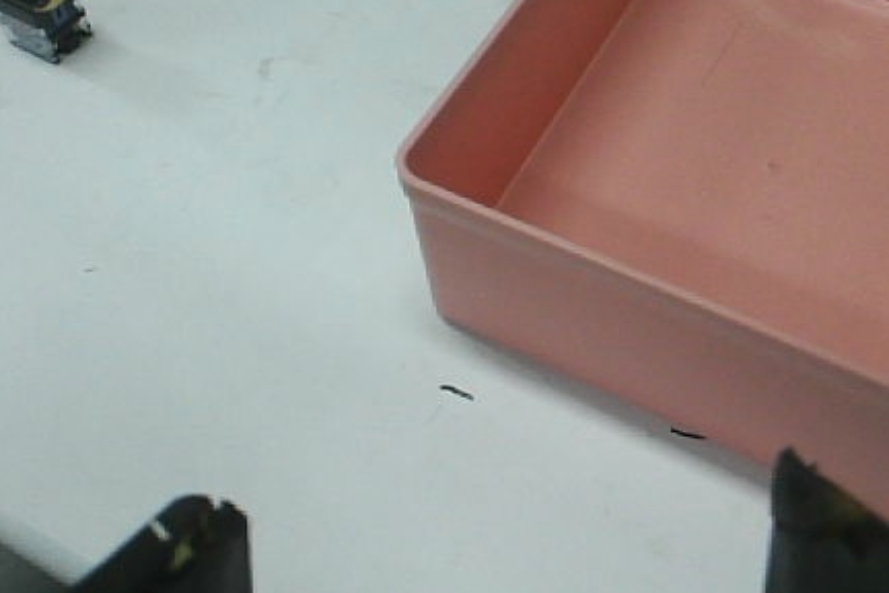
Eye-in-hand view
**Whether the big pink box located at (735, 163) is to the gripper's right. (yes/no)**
Yes.

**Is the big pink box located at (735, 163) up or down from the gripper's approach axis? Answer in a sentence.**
To aim directly at the big pink box located at (735, 163), the end effector must shift, in its own frame, down.

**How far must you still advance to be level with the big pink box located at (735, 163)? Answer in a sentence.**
The approach depth from the fingertips to the big pink box located at (735, 163) is about 392 mm.

